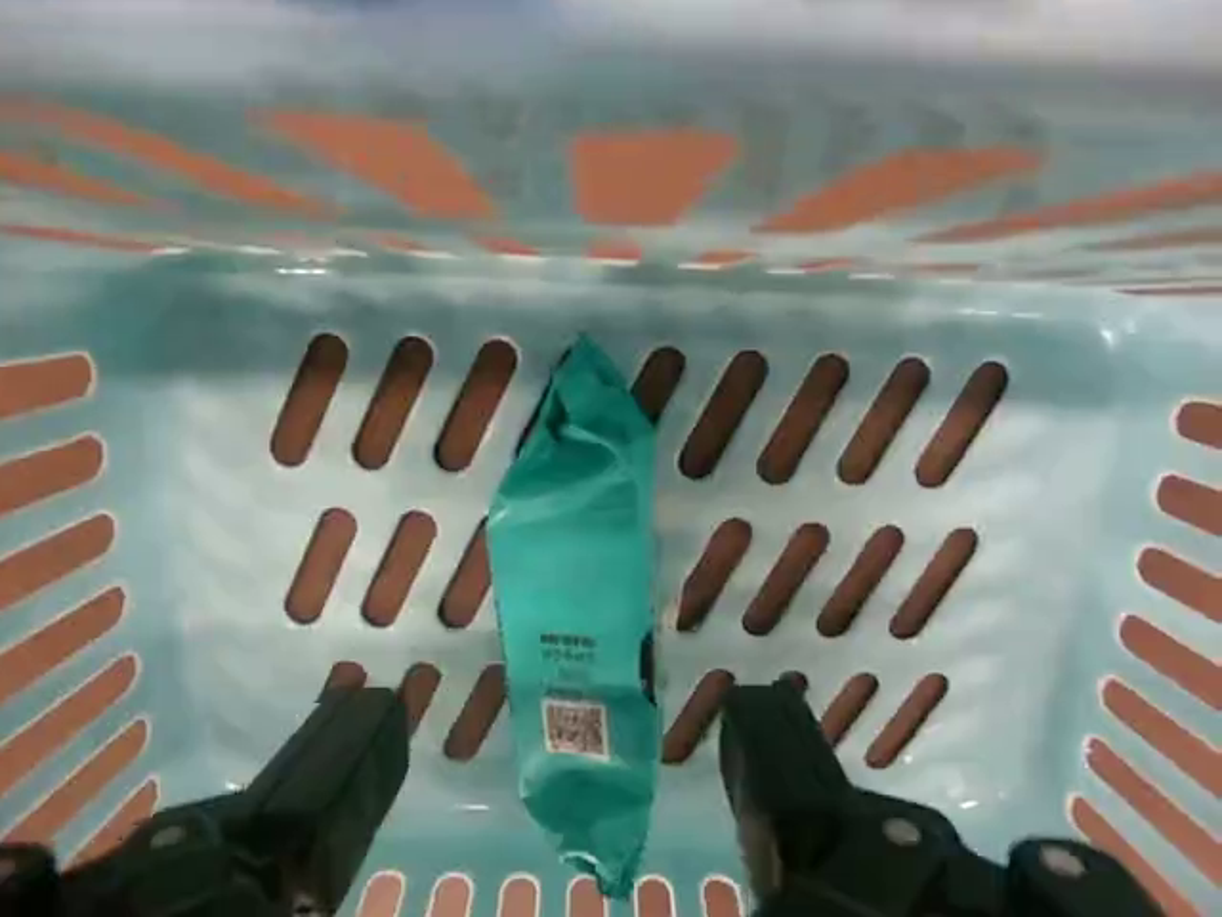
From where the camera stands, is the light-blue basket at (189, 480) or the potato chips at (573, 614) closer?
The potato chips

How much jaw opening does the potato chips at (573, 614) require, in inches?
About 1.4in

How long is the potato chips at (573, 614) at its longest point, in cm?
About 12.8cm

